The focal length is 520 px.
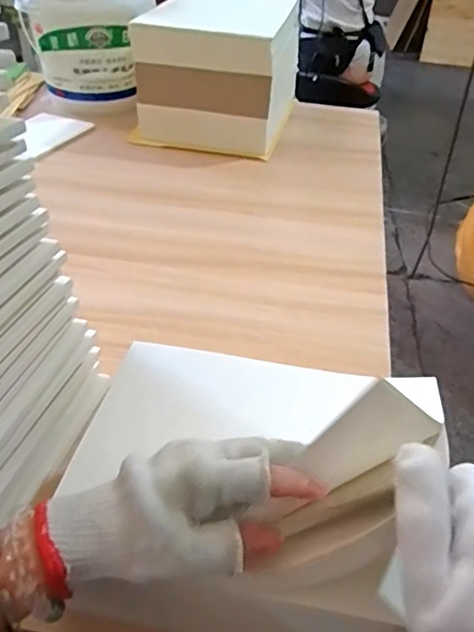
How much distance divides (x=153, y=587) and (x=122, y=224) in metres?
0.590

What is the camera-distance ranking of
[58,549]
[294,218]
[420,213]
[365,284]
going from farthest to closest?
[420,213]
[294,218]
[365,284]
[58,549]

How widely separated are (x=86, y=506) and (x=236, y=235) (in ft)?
2.012

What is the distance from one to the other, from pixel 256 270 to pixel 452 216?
2.041 metres

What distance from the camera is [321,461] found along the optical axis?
0.293 meters

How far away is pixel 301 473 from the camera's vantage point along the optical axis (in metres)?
0.285

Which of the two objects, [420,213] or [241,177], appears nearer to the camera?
[241,177]

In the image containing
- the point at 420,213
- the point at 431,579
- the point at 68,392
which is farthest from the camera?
the point at 420,213

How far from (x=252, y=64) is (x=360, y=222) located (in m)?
0.361

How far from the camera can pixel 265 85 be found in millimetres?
973

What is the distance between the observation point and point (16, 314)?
1.356ft

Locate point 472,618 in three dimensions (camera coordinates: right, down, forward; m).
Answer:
(0.101, 0.129, 0.216)

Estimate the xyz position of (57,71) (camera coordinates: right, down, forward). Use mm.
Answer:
(-379, -518, 1132)

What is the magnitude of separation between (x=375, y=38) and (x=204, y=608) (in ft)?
7.608

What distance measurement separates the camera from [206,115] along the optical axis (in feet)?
3.389

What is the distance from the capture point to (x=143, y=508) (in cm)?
27.8

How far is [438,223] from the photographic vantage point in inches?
96.31

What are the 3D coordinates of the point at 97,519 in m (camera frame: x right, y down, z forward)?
(-0.076, 0.111, 0.284)

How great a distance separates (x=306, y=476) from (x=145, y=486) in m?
0.089

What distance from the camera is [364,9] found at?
205.7cm

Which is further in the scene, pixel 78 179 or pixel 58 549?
pixel 78 179

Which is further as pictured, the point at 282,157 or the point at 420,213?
the point at 420,213

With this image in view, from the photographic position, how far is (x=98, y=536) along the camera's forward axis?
0.912 feet
